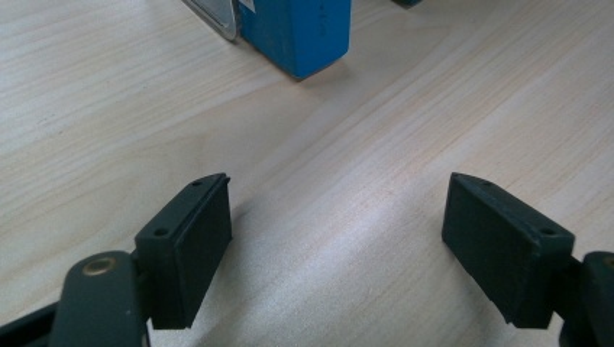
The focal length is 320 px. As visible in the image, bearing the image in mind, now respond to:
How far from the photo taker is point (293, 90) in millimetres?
139

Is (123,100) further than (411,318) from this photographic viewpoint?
Yes

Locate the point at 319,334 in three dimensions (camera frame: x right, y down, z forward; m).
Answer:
(0.004, 0.047, 0.092)

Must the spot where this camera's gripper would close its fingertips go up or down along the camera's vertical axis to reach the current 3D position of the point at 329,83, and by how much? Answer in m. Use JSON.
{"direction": "up", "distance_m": 0.048}

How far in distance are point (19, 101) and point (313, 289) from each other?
147 millimetres

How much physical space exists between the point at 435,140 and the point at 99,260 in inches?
4.60

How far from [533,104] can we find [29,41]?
0.239 metres

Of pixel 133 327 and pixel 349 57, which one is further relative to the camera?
pixel 349 57

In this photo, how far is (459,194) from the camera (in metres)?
0.081

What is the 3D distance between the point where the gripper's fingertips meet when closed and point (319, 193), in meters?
0.005

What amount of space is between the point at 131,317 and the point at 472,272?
0.249 feet

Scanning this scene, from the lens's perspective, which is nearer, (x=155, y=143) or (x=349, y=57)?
(x=155, y=143)

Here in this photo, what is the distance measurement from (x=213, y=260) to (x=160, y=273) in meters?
0.019

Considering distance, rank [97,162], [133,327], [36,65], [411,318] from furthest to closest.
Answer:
[36,65] > [97,162] > [411,318] > [133,327]

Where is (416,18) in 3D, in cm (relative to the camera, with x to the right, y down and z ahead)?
(5.8, -8.2, 16.5)

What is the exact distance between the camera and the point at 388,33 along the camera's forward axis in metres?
0.158

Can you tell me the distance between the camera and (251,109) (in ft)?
0.438

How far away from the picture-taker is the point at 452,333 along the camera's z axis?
0.092 meters

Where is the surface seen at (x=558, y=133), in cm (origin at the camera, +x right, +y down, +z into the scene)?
(10.4, -1.7, 12.9)

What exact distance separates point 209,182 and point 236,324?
0.142 feet

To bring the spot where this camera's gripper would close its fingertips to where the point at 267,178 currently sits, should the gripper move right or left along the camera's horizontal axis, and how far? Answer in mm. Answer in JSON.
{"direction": "left", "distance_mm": 24}

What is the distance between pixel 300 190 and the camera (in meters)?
0.115

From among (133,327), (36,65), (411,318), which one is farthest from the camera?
(36,65)

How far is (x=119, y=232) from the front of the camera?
4.20 inches

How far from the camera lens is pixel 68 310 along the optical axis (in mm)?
51

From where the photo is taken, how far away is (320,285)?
0.099m

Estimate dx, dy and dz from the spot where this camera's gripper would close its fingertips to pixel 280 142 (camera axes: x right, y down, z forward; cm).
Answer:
(-2.0, -2.0, 1.2)
